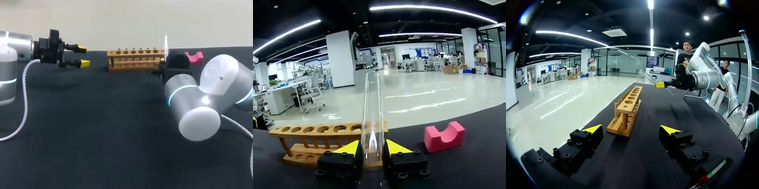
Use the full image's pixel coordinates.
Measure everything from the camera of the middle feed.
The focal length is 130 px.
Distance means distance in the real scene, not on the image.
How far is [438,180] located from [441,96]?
123.32 inches

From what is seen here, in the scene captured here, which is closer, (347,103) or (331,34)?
(347,103)

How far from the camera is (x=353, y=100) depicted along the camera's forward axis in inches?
131.40

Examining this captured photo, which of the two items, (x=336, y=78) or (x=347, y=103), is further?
(x=336, y=78)

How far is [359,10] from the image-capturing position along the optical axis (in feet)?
9.778

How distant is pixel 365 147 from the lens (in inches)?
4.02

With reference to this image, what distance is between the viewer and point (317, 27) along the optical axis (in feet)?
12.170

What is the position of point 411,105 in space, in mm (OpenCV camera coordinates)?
(682, 239, 2610)

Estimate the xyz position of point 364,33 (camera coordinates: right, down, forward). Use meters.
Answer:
(-0.638, -2.694, 5.039)

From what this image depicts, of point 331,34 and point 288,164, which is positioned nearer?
point 288,164

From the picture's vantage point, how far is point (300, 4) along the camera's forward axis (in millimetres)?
1997

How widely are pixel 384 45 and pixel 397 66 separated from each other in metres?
1.161

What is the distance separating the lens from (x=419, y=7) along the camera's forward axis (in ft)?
9.833

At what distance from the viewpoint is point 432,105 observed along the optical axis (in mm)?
2457

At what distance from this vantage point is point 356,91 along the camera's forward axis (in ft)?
14.009

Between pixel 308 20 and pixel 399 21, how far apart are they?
3.415 metres

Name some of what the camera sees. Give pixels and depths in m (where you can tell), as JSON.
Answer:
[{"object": "pink block", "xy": [444, 136], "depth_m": 0.220}, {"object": "rack", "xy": [321, 139], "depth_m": 0.173}, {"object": "clear glass test tube", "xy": [372, 118]}]

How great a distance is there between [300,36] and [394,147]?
18.444 feet
